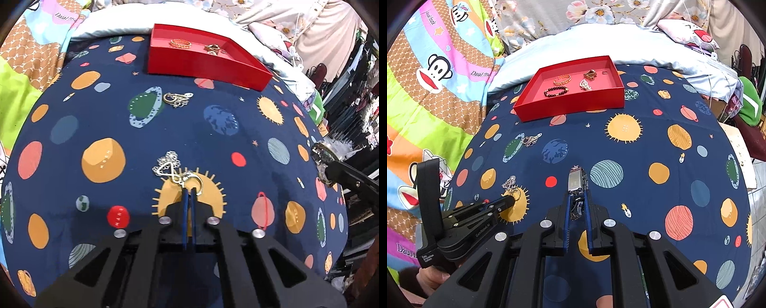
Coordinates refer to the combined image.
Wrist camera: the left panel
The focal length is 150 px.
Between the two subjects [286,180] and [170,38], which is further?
[170,38]

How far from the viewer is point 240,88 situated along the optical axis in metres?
0.249

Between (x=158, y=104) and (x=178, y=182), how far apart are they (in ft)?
0.337

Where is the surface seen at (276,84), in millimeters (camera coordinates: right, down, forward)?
(262, -209, 348)

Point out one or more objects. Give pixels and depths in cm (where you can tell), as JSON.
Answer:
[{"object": "red tray", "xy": [201, 69], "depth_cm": 21.0}, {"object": "gold ring", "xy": [167, 163]}]

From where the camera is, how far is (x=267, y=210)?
0.139 metres

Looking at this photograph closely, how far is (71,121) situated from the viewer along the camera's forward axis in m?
0.129

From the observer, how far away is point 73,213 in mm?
88

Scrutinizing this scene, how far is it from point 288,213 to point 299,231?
3.6cm

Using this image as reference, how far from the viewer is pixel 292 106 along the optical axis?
305 millimetres

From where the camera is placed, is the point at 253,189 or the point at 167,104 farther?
the point at 167,104

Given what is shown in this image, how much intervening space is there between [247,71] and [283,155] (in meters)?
0.162

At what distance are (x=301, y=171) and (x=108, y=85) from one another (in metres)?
0.327

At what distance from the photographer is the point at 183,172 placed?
0.449 ft

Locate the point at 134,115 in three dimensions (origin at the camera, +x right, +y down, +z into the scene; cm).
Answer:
(-6.4, -4.5, 15.6)

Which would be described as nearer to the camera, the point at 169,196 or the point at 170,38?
the point at 169,196

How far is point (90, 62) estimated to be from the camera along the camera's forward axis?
0.648 ft

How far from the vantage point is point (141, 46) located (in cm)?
26.3
